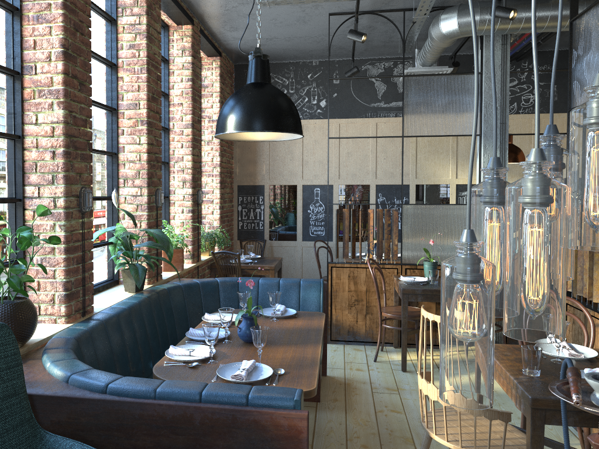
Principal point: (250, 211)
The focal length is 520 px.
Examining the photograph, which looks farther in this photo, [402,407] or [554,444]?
[402,407]

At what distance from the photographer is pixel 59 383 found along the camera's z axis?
2.02m

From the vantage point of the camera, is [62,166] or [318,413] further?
[318,413]

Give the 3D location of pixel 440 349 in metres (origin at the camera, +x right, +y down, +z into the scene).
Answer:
(0.30, 0.22, 0.81)

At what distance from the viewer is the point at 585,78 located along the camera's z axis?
3261mm

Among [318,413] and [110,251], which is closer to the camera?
[318,413]

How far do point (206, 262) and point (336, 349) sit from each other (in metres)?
1.68

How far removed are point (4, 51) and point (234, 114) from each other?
1.25 meters

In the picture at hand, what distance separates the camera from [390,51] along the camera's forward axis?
6.52 metres

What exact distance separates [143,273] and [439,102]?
10.9 feet

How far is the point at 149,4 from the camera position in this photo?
397cm

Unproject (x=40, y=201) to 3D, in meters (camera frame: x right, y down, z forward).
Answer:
(-1.15, -0.05, 2.80)

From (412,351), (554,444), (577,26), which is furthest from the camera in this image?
(412,351)

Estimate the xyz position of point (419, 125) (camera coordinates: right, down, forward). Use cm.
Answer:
(165, -84, 505)

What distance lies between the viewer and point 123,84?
398cm

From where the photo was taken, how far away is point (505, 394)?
3.91 meters

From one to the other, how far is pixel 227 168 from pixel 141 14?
9.93 ft

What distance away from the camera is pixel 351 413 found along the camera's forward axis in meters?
3.58

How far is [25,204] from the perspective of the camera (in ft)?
9.25

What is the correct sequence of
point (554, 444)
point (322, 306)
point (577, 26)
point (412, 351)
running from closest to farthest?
point (554, 444) → point (577, 26) → point (322, 306) → point (412, 351)

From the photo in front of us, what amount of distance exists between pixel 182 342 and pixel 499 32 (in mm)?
3662

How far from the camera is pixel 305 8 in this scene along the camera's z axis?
499 cm

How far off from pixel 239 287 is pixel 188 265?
992mm
